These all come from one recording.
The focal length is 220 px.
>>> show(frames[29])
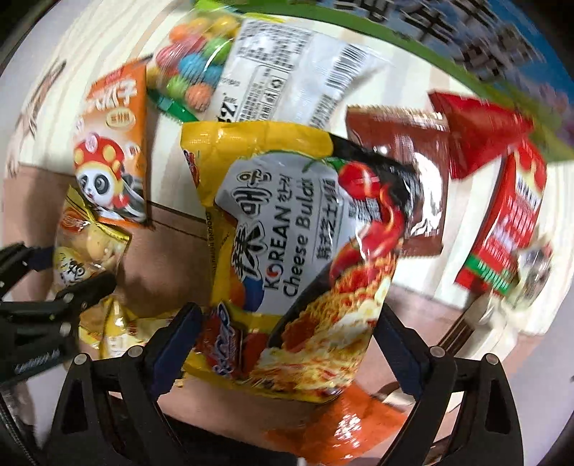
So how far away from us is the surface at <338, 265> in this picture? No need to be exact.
Roughly 73 mm.
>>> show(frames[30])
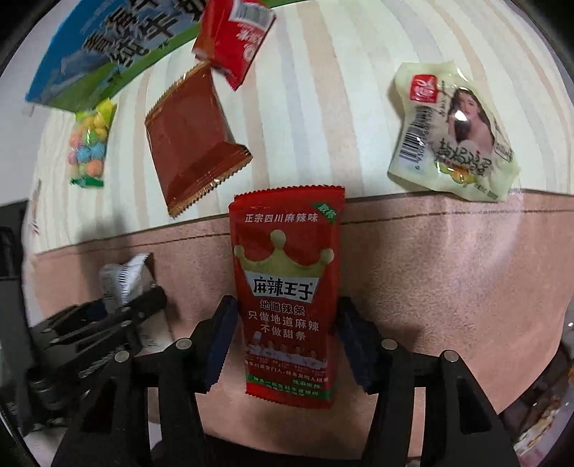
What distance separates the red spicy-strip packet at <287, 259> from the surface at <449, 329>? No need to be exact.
Roughly 99 mm.
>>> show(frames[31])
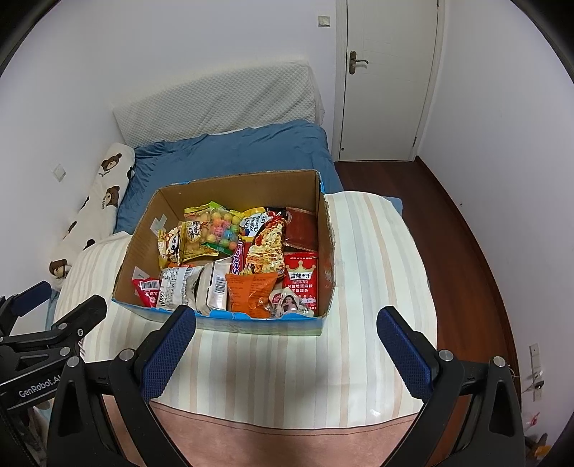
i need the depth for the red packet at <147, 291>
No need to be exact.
Roughly 350 mm.
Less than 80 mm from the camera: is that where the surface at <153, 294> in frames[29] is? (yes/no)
No.
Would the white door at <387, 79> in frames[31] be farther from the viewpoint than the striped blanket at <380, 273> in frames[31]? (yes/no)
Yes.
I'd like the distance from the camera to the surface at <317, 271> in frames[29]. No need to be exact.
Roughly 73 mm.
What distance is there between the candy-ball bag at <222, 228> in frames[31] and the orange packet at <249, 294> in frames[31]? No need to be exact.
Roughly 158 mm.
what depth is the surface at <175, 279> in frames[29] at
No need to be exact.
Roughly 125 mm.
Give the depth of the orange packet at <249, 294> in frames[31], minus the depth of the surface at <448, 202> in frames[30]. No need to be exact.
262 mm.
